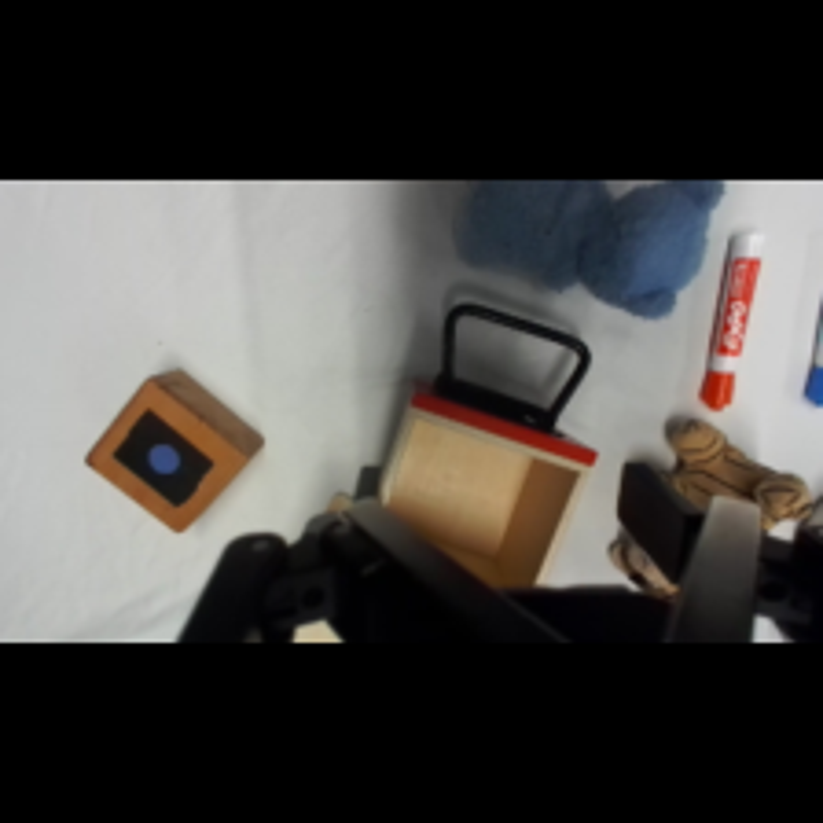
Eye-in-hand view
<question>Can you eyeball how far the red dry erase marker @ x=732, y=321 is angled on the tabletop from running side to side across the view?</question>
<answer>Around 89°</answer>
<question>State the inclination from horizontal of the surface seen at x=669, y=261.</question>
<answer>Around 21°</answer>
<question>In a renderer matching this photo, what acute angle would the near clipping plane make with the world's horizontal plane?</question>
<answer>Around 13°</answer>
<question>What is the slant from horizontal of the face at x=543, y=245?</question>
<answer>Around 26°</answer>
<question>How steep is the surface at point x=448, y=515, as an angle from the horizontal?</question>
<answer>Around 3°</answer>
